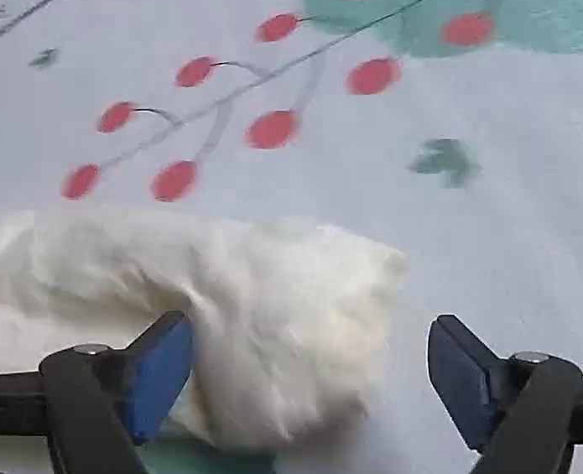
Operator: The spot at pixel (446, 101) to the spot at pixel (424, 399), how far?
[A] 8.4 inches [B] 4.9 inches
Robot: [B]
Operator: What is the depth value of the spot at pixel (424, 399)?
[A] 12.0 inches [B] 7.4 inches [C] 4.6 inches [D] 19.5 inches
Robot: [B]
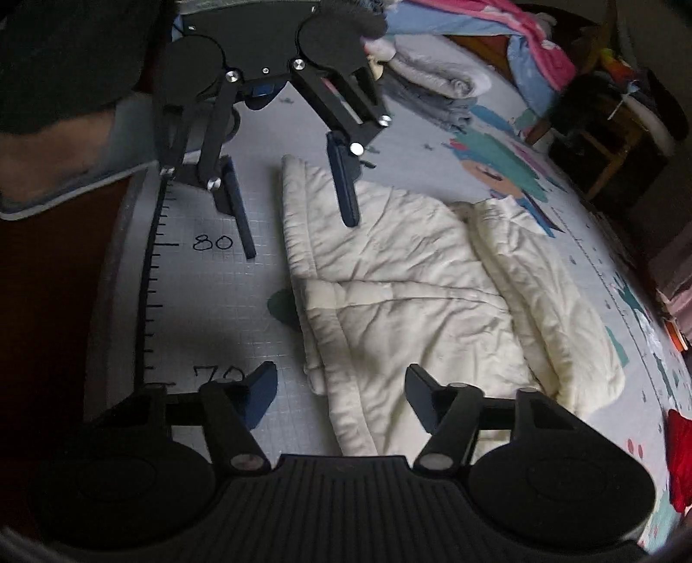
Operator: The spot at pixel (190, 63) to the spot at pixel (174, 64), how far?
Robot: 0.3 inches
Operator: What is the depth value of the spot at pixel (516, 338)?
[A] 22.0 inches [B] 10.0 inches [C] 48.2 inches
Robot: [B]
